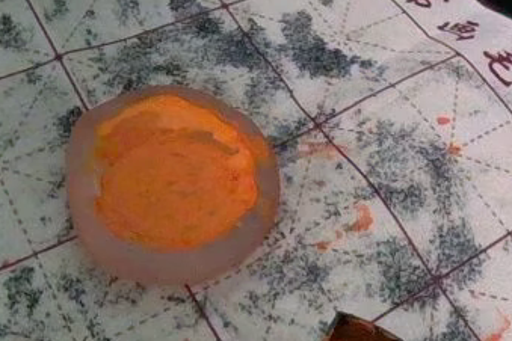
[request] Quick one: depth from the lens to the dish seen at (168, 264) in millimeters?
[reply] about 247 millimeters
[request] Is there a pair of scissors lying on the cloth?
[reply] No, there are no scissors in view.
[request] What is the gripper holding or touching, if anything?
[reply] No gripper can be clearly made out in the photo, so it isn't seen holding or touching anything.
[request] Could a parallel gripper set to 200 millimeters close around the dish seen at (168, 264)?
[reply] yep
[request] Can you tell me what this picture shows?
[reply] A round, translucent, pale-rimmed object with orange paint-like material in it sits on a whitish cloth marked with dark red grid lines, dashed lines and dark smudges.
